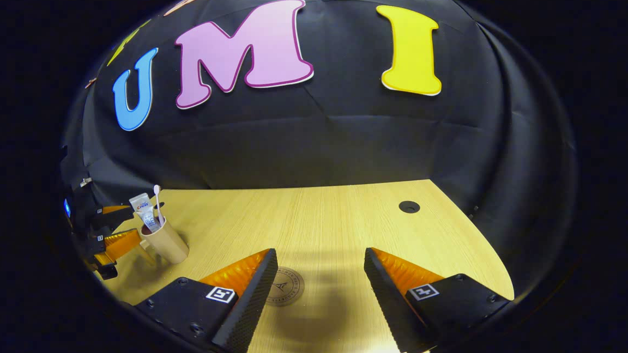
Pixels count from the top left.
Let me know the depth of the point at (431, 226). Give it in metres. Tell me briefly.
I'd say 0.303 m.
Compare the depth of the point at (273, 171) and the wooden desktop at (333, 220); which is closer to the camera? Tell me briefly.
The wooden desktop at (333, 220) is the nearer one.
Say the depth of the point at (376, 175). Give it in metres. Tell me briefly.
About 0.485 m from the camera.
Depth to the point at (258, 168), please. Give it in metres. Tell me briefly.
Around 0.484 m.
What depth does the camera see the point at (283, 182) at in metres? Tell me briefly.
I'd estimate 0.513 m.
